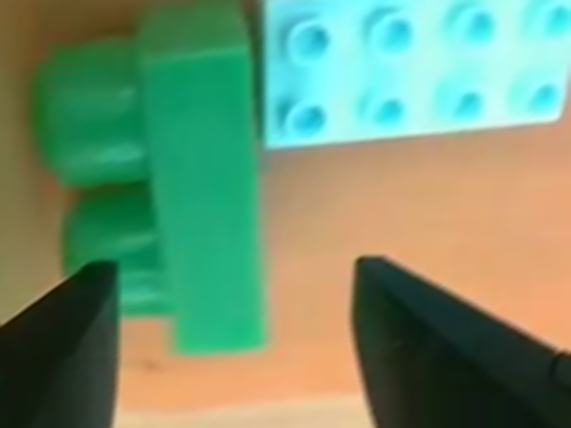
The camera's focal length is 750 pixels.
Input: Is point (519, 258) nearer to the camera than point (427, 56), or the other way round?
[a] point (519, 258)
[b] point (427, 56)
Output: b
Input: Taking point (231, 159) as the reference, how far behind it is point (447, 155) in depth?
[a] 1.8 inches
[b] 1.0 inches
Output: a
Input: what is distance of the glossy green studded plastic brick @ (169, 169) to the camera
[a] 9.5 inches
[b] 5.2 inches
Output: b
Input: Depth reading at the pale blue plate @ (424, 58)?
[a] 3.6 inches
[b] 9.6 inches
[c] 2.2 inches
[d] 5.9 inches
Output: d
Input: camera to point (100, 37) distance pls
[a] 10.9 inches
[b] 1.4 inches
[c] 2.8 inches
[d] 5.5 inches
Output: d
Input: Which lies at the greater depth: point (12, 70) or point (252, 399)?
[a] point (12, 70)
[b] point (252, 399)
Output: b
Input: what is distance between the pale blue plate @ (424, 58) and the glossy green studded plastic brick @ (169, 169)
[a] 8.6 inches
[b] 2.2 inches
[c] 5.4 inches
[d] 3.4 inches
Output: b
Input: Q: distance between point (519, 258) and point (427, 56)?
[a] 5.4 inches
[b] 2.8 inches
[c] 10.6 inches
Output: b
